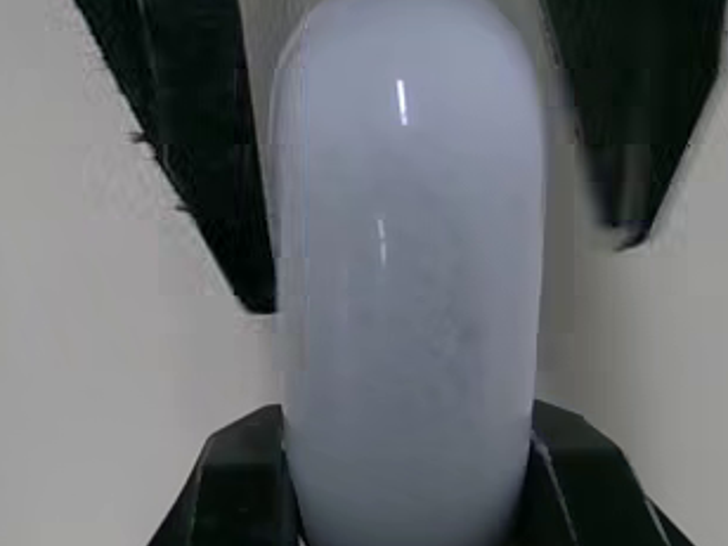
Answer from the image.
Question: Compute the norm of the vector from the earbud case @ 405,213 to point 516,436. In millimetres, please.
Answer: Roughly 21 mm.

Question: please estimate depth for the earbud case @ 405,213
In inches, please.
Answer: Roughly 2.7 in.

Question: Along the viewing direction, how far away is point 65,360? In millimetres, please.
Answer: Roughly 168 mm.

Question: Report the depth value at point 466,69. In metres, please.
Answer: Roughly 0.072 m.

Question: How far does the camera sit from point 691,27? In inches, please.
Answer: Roughly 3.2 in.

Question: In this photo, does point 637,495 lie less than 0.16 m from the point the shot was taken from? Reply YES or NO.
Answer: YES.

